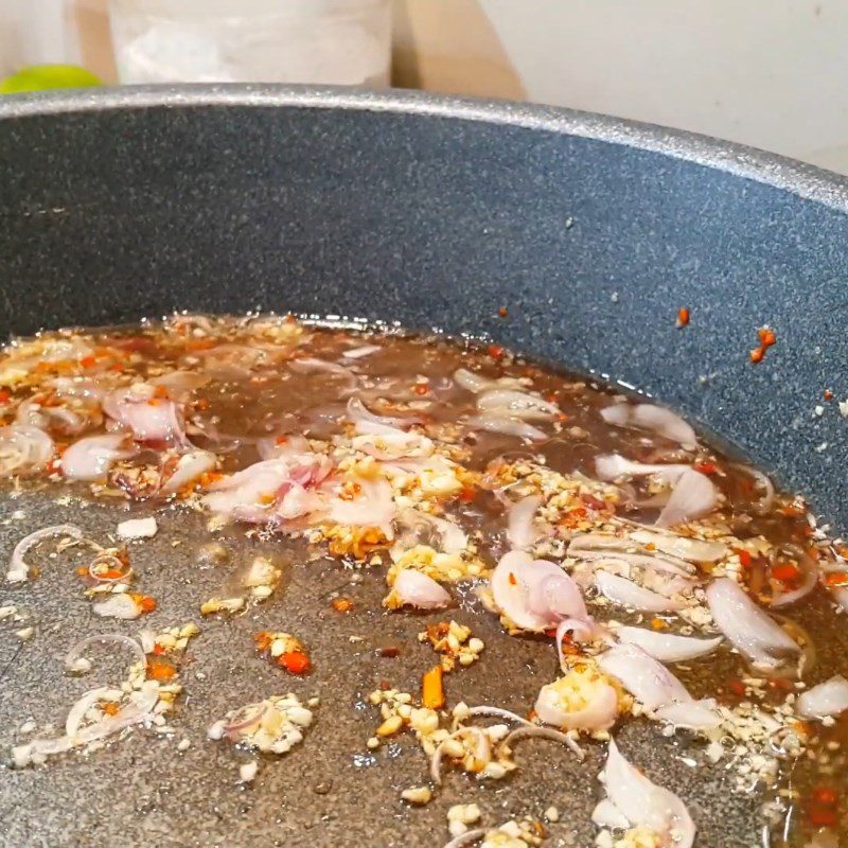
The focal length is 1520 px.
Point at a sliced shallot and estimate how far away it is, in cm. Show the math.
Position in the image: (657, 688)
Opposite edges: (604, 651), (717, 726)
Size in the image = sqrt((717 - 604)**2 + (726 - 651)**2) = 136 px
Real size ~ 2.6 cm
Depth = focal length * real size / size in the image = 1520 * 2.6 / 136 = 29.1 cm
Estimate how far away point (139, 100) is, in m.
0.378
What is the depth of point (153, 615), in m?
0.312
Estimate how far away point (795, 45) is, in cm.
38.3
